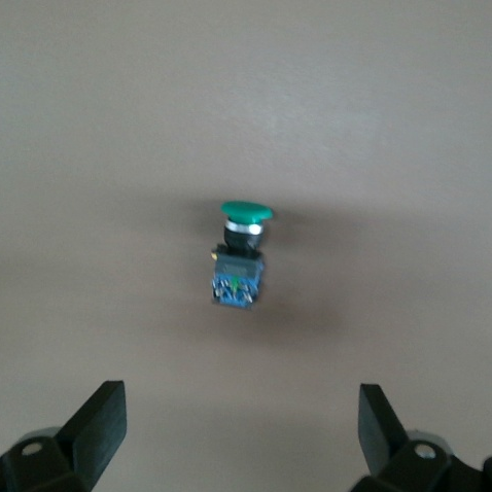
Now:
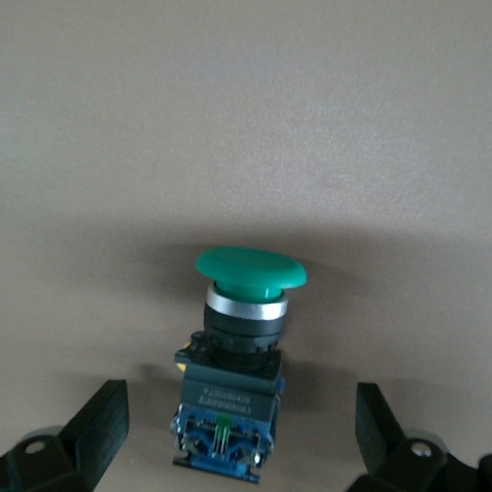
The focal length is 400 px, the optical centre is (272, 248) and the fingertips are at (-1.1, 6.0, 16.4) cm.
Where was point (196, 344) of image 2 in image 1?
[220, 247]
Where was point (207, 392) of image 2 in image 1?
[226, 267]
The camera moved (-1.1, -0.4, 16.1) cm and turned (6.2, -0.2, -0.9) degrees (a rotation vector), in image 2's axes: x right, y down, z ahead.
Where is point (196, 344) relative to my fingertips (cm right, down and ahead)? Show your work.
Same point in image 1: (220, 247)
Lens distortion: small
With the camera's turn undone = (220, 247) rotated by (-6.2, 0.2, 0.9) degrees = (221, 290)
Shift in y = 290 − 344 = -54 px
Pixels from centre = 290 − 248 = 42 px
Depth = (focal length × move down − pixels from centre × move ahead) / shift = (400 × (-0.4) − 42 × 16.1) / (-54) = (-160 − 676.2) / (-54) = -836.2 / (-54) = 15.5 cm
Right of the camera = (x − centre x) × depth / focal length = (196 − 272) × 15.5 / 400 = -2.9 cm
Down from the camera = (y − centre y) × depth / focal length = (344 − 248) × 15.5 / 400 = 3.7 cm
Offset = (right, down, depth) − fingertips = (-2.9, 3.7, 15.5) − (-1.1, 6.0, 16.4) = (-1.8, -2.3, -0.9) cm
If I closed now, would that point be between the fingertips? no
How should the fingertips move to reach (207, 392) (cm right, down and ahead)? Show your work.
Same point in image 1: (226, 267)
Lens distortion: small
With the camera's turn undone = (226, 267) rotated by (-6.2, 0.2, 0.9) degrees = (226, 310)
Shift in y = 310 − 392 = -82 px
Pixels from centre = 310 − 248 = 62 px
Depth = (focal length × move down − pixels from centre × move ahead) / shift = (400 × (-0.4) − 62 × 16.1) / (-82) = (-160 − 998.2) / (-82) = -1158.2 / (-82) = 14.1 cm
Right of the camera = (x − centre x) × depth / focal length = (207 − 272) × 14.1 / 400 = -2.3 cm
Down from the camera = (y − centre y) × depth / focal length = (392 − 248) × 14.1 / 400 = 5.1 cm
Offset = (right, down, depth) − fingertips = (-2.3, 5.1, 14.1) − (-1.1, 6.0, 16.4) = (-1.2, -0.9, -2.3) cm
If I closed now, would that point be between the fingertips? maybe
